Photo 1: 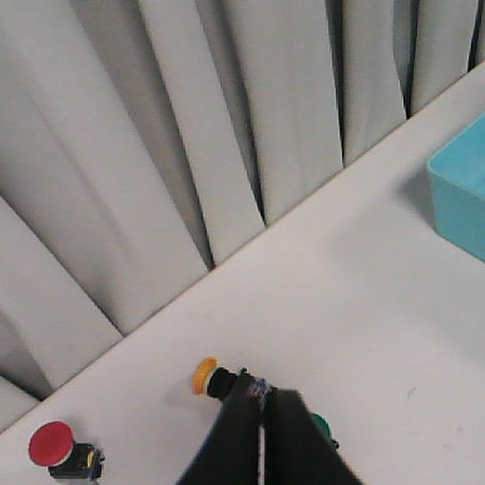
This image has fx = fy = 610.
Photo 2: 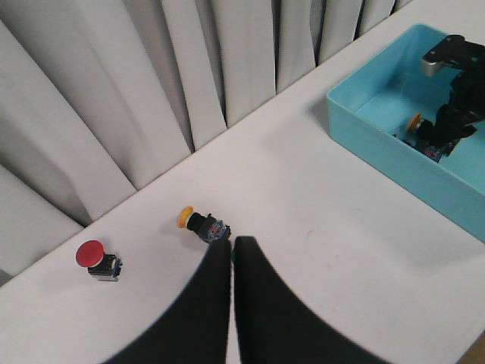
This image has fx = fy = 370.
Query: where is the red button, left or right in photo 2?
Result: Left
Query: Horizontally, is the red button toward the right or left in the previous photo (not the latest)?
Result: Left
